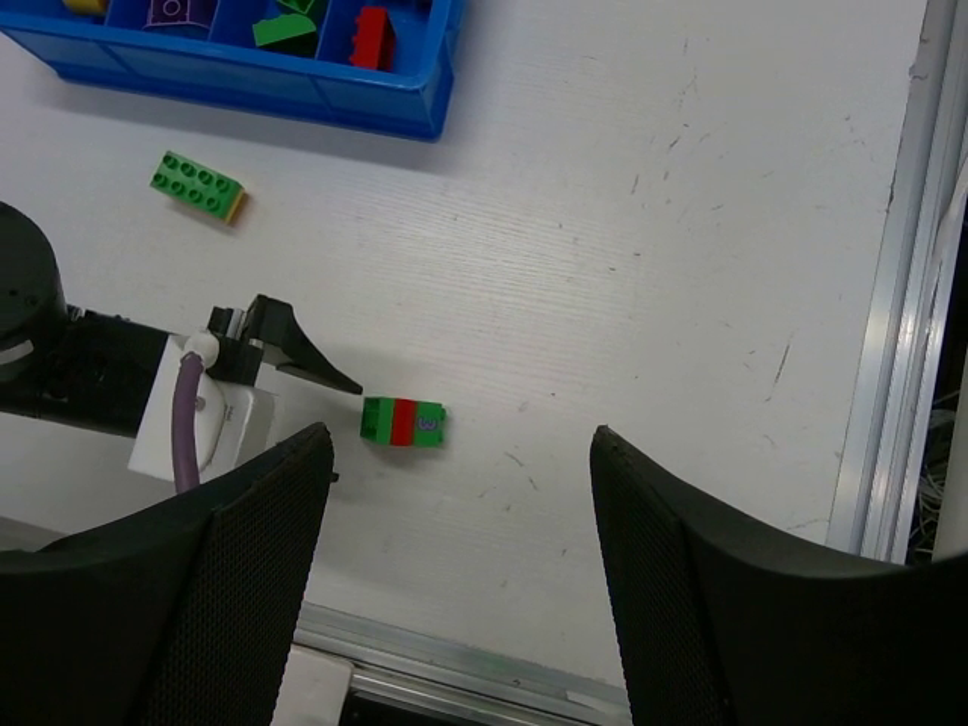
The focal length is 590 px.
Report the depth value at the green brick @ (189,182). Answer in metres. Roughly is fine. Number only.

0.45

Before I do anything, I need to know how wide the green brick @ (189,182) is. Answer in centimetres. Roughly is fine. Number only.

3

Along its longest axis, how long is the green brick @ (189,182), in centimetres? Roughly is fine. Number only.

7

